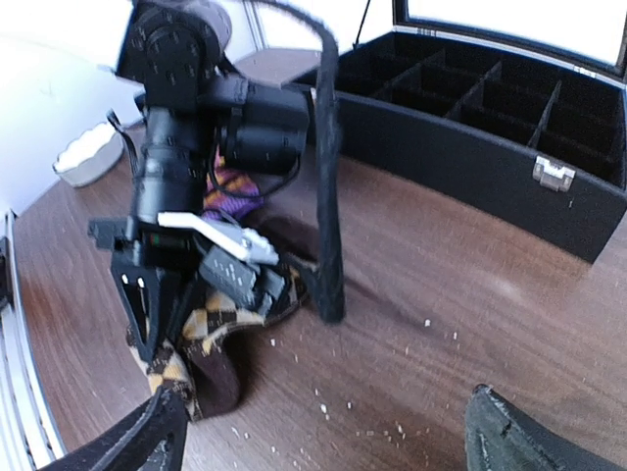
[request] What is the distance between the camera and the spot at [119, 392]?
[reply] About 214 mm from the camera.
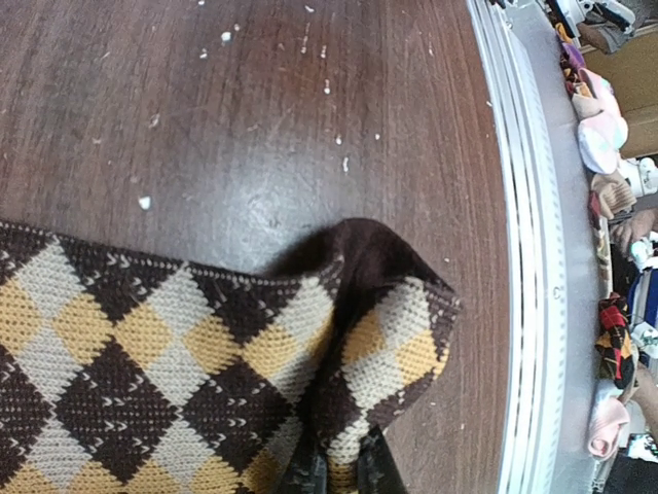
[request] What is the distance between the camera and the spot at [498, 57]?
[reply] About 246 mm from the camera.
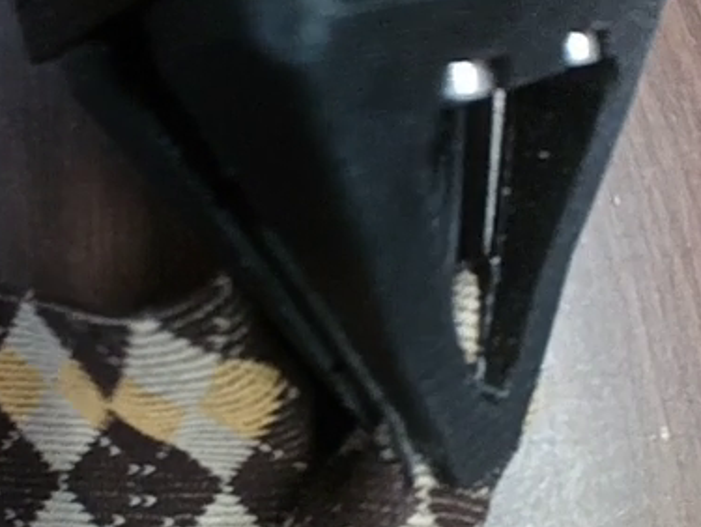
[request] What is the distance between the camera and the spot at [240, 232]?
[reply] About 75 mm from the camera.
